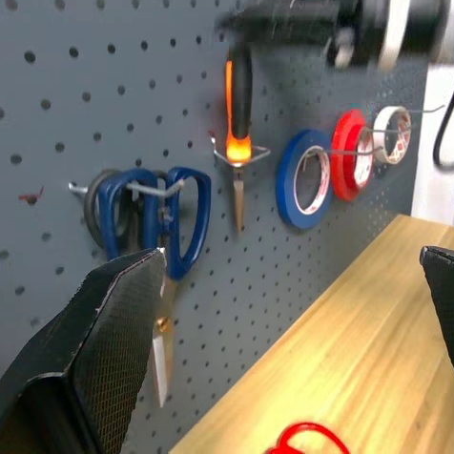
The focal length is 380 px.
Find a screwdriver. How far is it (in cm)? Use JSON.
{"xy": [238, 70], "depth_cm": 26.8}
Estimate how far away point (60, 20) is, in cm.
20.2
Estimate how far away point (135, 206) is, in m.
0.235
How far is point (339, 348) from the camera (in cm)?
44.8
